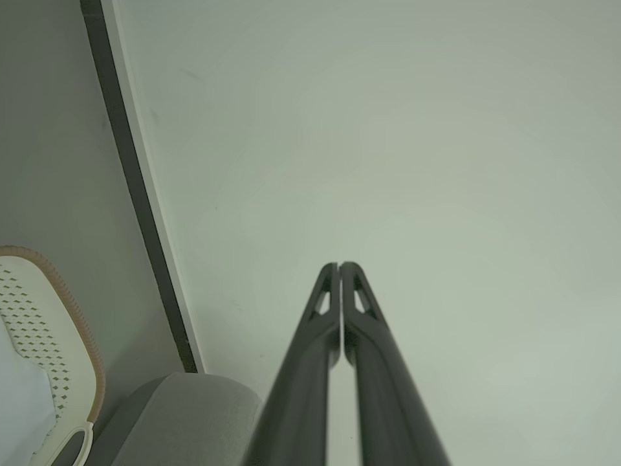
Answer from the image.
> Find out if point (x=593, y=223) is farther than 100 cm from the camera
A) Yes
B) No
B
> Can you tell how far point (x=128, y=363) is from the camera?
A) 120 cm
B) 75 cm
B
> Guess how far point (x=126, y=195) is from the lens.
A) 147 cm
B) 74 cm
C) 291 cm
D) 574 cm
B
> Estimate depth: point (x=265, y=123).
A) 122 cm
B) 66 cm
B
> Looking at this photo, what's the depth of point (x=72, y=77)?
A) 108 cm
B) 197 cm
C) 359 cm
D) 60 cm
D
> Distance of point (x=41, y=156) from camera < 87 cm?
A) Yes
B) No
A
> How far does point (x=128, y=363) sit from point (x=265, y=123)?
A) 111 cm
B) 196 cm
C) 344 cm
D) 63 cm
D
> Find out if point (x=276, y=243) is farther than 52 cm from the camera
A) Yes
B) No
A
